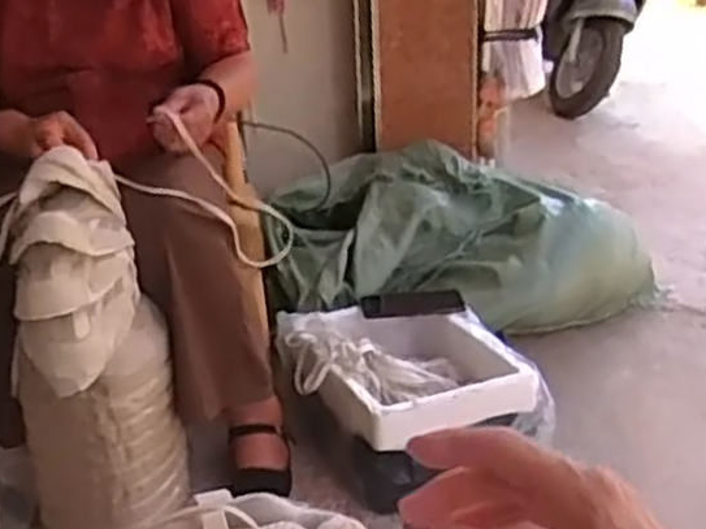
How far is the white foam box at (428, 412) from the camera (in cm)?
146.3
